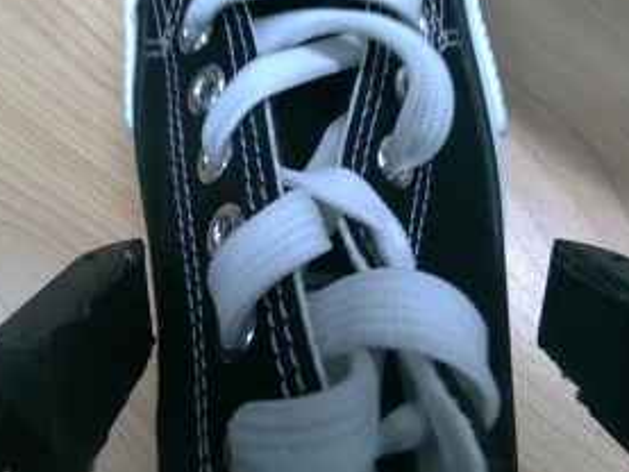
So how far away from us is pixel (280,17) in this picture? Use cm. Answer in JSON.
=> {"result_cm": 8.1}
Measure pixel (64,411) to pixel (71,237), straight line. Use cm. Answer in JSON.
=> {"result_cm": 9.1}
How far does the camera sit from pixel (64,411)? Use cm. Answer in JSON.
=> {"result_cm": 6.4}
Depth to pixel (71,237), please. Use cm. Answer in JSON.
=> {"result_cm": 14.2}
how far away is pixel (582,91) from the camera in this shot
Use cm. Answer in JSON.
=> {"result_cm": 14.8}
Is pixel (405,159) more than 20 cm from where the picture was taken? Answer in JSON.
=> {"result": false}
